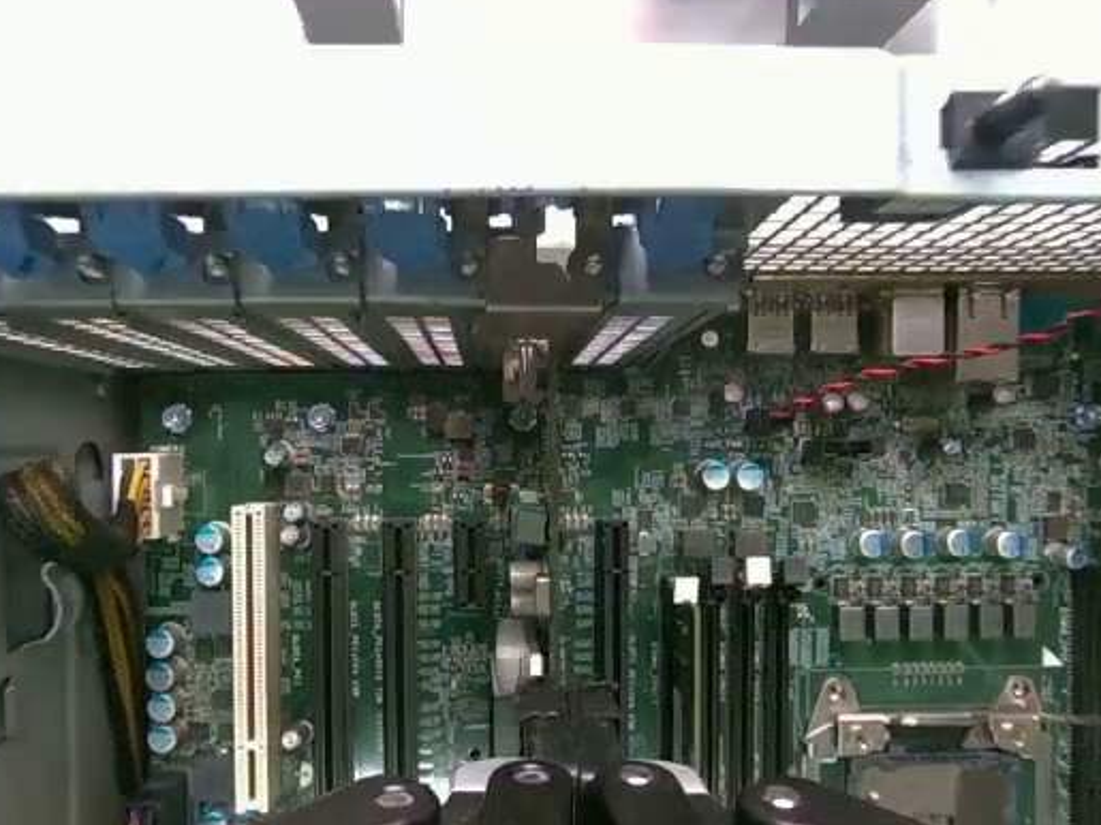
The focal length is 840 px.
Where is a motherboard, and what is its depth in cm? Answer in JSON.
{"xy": [822, 590], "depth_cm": 24.9}
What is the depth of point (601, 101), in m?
0.097
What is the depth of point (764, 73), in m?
0.097
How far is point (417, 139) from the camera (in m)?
0.096
